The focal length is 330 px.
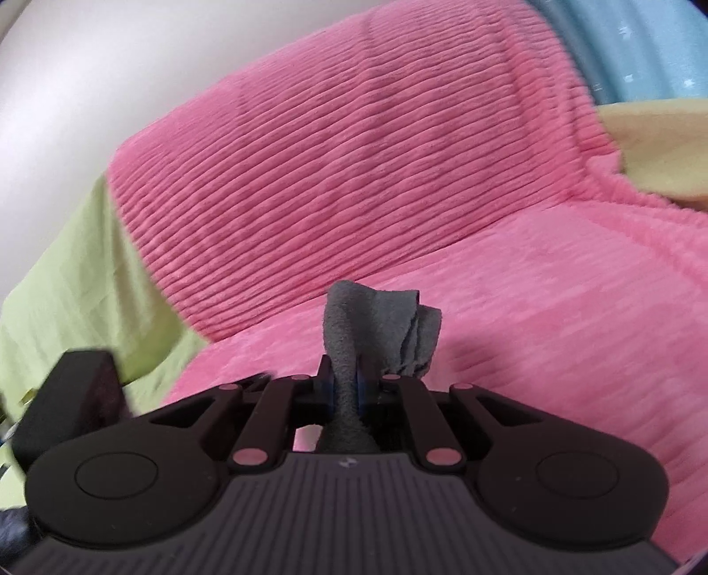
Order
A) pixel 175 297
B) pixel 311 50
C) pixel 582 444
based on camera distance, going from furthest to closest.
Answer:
pixel 175 297, pixel 311 50, pixel 582 444

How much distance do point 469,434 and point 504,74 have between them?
0.546 m

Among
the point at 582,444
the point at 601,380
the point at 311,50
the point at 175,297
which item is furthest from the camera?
the point at 175,297

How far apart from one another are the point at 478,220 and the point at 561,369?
32.7 cm

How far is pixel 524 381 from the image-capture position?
0.698 ft

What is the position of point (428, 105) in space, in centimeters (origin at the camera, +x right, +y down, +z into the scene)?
(11.9, -26.4, 43.2)

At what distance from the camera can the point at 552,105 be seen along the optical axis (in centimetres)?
39.1

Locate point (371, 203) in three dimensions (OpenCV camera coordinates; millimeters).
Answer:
(34, -116, 477)

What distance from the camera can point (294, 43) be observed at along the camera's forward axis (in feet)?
1.496

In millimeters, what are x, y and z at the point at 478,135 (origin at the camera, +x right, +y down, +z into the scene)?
(200, -226, 445)

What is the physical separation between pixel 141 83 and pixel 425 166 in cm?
67.3

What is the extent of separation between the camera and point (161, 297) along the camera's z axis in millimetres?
581

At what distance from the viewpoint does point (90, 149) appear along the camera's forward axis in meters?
0.596

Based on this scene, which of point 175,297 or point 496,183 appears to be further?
point 175,297

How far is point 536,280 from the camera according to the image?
31.8 centimetres

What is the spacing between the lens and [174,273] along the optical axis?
0.534 metres

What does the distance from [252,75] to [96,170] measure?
500mm

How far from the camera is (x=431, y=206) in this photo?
1.563 ft

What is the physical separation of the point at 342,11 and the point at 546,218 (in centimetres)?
57.2

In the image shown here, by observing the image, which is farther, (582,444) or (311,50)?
(311,50)

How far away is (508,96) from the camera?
42.1 centimetres

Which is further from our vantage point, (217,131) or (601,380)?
(217,131)

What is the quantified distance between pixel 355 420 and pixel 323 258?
1.365 feet
